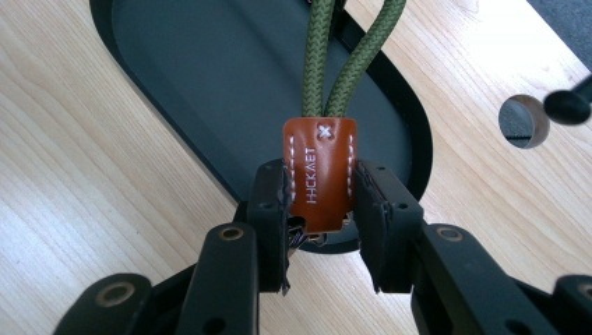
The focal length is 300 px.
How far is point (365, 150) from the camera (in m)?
0.250
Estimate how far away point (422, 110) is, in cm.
22.6
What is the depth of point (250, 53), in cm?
24.8
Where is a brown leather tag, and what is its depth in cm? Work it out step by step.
Location: (319, 137)
Edge pixels: (319, 117), (319, 232)
Span in the image = 232 - 117 = 115 px
Actual span ≈ 3.6 cm
Distance from the camera = focal length · actual span / span in the image = 300 · 3.6 / 115 = 9.4 cm
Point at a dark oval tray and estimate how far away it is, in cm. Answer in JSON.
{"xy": [208, 53], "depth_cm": 24.5}
